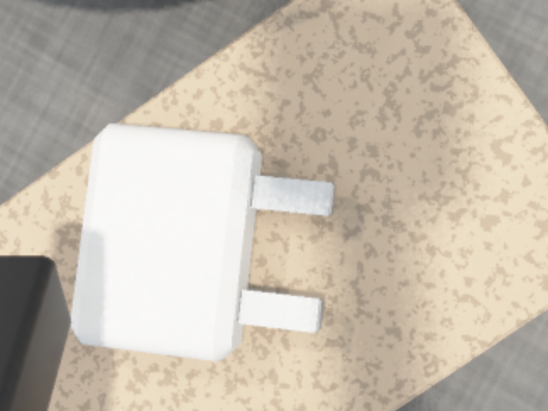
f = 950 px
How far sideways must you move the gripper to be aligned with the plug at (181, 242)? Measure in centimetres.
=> Left 3.9 centimetres.
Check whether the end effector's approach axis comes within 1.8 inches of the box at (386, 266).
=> Yep.
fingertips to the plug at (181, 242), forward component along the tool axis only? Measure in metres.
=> 0.026 metres.
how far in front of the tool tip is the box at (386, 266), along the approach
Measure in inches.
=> 1.1 inches.
